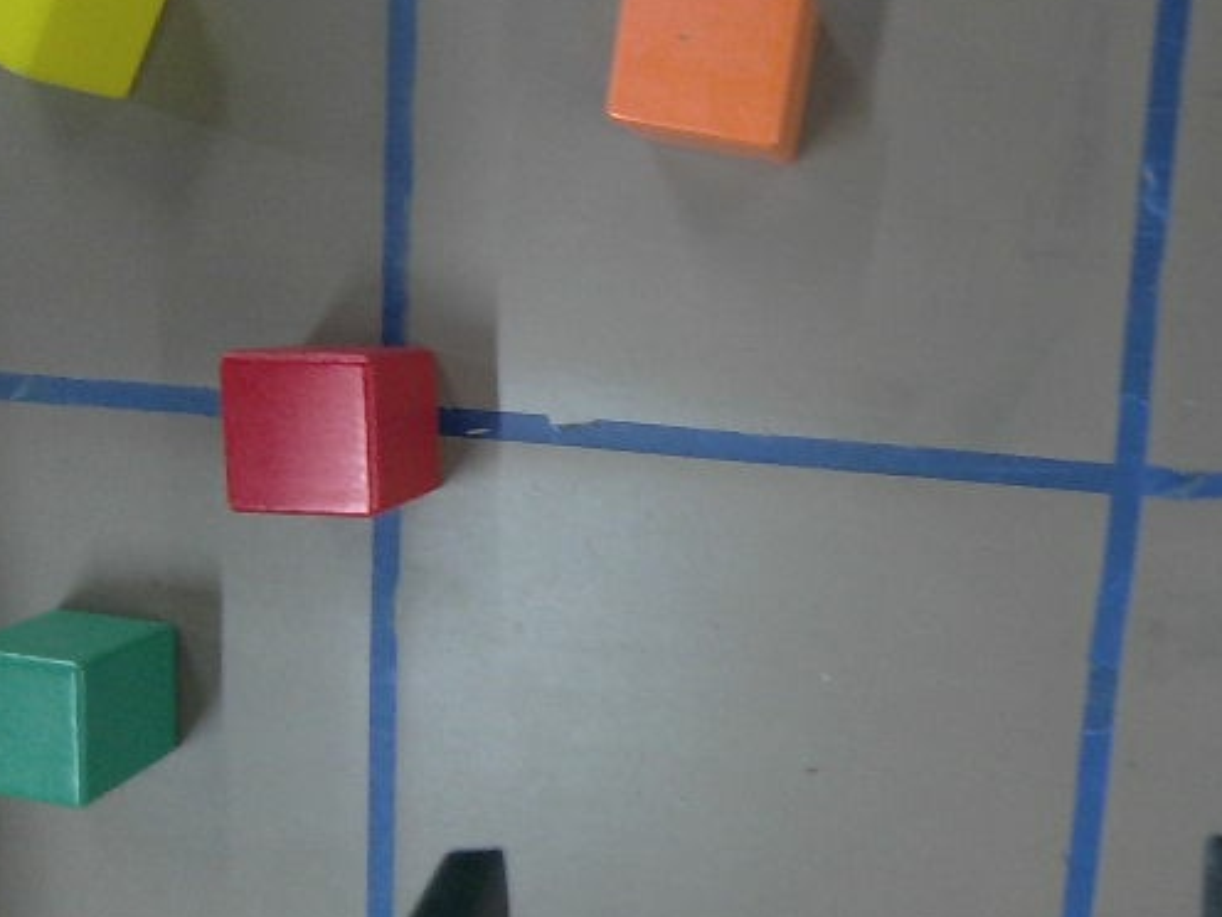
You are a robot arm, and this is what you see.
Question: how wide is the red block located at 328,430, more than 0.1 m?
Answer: No.

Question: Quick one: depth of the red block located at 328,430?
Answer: The camera sees the red block located at 328,430 at a depth of 0.328 m.

